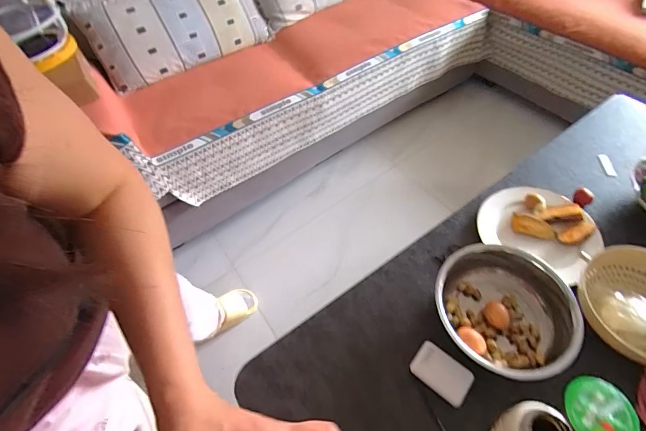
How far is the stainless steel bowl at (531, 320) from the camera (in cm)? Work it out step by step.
Opposite edges: (437, 312), (581, 313)
Actual size ≈ 26.7 cm
Apparent size = √((581 − 437)² + (313 − 312)²) = 144 px
Focal length ≈ 370 px
Distance = focal length × actual size / apparent size = 370 × 26.7 / 144 = 68.6 cm
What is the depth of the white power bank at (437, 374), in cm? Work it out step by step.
Opposite edges: (415, 354), (467, 394)
Actual size ≈ 11.6 cm
Apparent size = √((467 − 415)² + (394 − 354)²) = 66 px
Distance = focal length × actual size / apparent size = 370 × 11.6 / 66 = 65.0 cm
